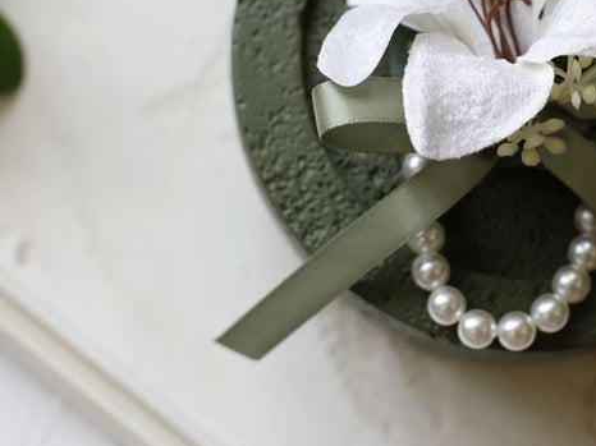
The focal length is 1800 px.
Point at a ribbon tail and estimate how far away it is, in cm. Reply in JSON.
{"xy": [353, 253], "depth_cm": 36.5}
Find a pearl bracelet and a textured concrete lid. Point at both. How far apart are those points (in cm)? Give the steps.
Pearl bracelet: pixel (516, 320), depth ≈ 37.1 cm
Textured concrete lid: pixel (525, 201), depth ≈ 37.9 cm
Gap in the image plane ≈ 2.4 cm
Depth gap = 37.9 − 37.1 = 0.8 cm
Distance = √(gap in the image plane² + depth gap²) = √(2.4² + 0.8²) = 2.5 cm
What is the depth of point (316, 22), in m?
0.387
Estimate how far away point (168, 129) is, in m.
0.433
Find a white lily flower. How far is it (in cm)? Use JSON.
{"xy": [494, 8], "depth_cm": 34.4}
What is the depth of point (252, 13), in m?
0.384
